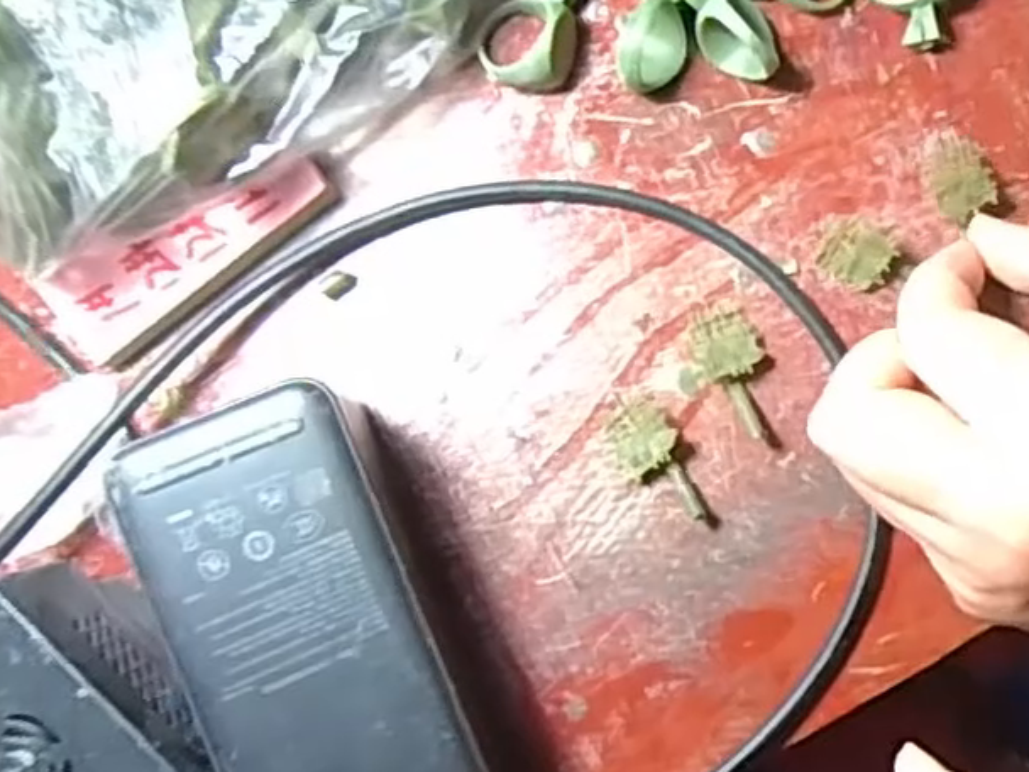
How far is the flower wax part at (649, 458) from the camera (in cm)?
28.8
